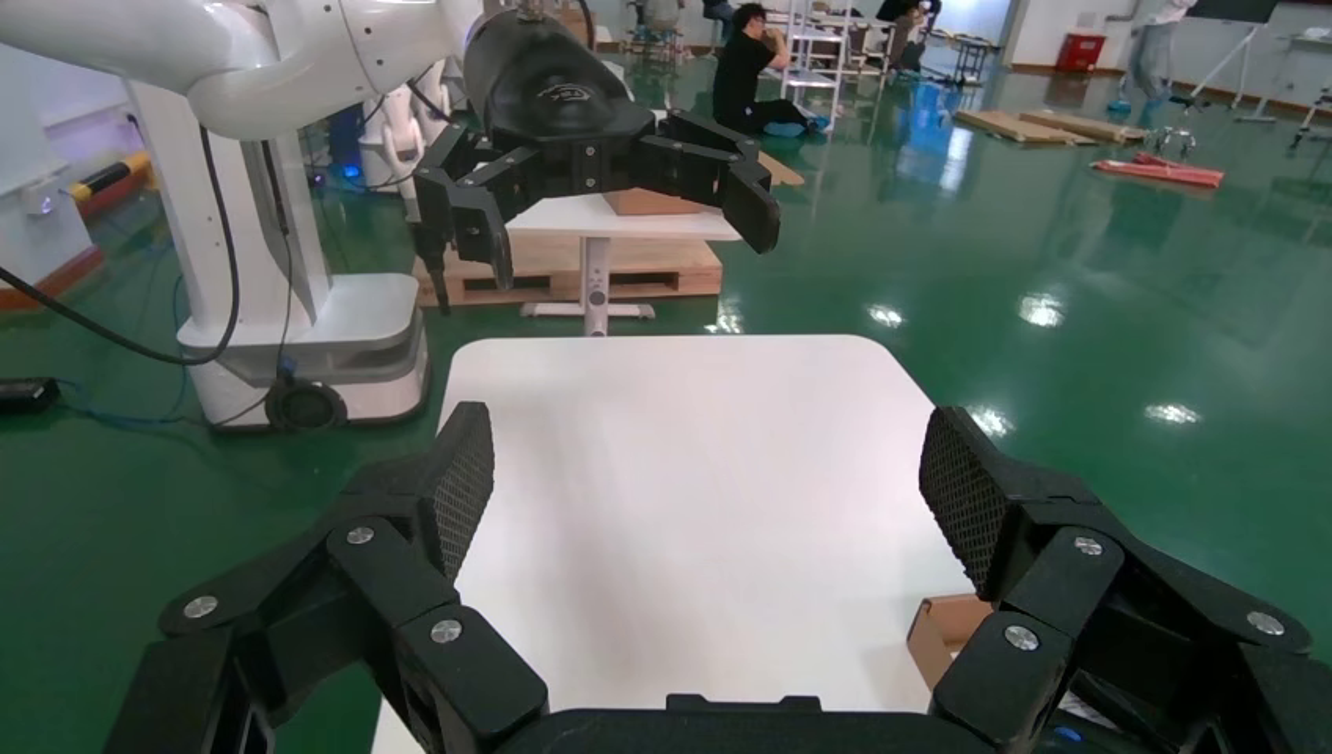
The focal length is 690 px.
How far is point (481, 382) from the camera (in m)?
0.86
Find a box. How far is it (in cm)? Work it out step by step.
Position in the image: (943, 630)
Opposite edges: (914, 663), (966, 594)
Size in pixels = √((966 - 914)² + (663 - 594)²) = 86 px
Real size ≈ 6.8 cm
Distance from the camera = focal length × real size / size in pixels = 690 × 6.8 / 86 = 54.6 cm
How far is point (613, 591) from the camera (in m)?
0.59
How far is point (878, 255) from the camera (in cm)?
322.1
